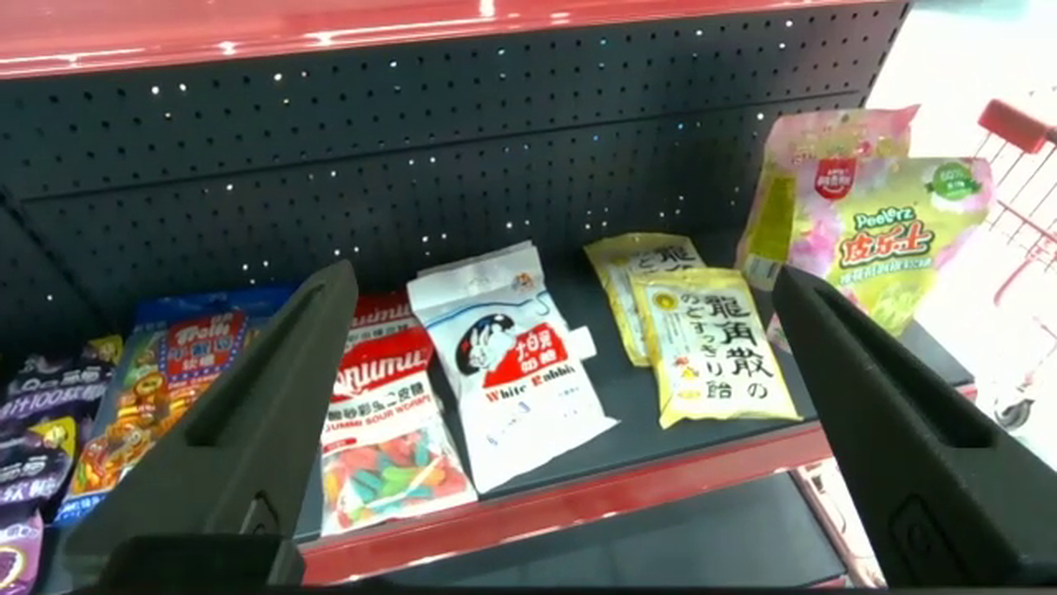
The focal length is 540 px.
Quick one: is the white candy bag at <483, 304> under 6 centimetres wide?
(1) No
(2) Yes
1
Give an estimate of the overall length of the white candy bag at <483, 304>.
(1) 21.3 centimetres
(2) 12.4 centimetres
1
